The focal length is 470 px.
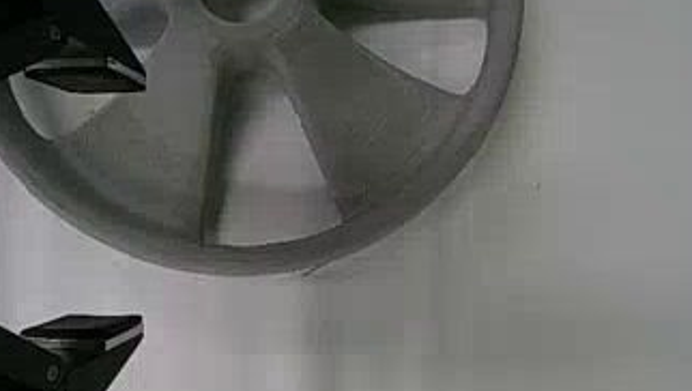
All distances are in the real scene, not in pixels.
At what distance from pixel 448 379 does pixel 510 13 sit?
206mm

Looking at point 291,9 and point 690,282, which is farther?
point 690,282

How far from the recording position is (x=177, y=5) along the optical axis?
9.30 inches

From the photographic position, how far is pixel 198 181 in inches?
9.90

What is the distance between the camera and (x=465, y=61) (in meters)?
0.275

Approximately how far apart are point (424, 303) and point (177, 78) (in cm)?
18.4

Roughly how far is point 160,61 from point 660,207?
11.63 inches

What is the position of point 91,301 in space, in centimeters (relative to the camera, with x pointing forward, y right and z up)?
(26.8, -14.9, -6.2)

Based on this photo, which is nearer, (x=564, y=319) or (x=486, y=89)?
(x=486, y=89)

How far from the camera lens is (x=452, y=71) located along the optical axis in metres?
0.275

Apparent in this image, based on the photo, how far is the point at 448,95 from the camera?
10.19 inches

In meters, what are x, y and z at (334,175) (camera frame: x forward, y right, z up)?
(0.252, -0.006, 0.011)

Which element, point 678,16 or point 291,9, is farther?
point 678,16

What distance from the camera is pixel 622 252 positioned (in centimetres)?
27.2

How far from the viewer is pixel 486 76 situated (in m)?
0.242

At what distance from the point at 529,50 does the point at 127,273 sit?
275 mm

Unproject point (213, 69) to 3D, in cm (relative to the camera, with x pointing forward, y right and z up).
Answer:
(24.1, -6.8, 6.5)

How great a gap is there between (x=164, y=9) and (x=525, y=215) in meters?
0.231

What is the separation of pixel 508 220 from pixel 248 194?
0.153 meters

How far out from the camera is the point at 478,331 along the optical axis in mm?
269

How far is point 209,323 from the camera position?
10.54 inches
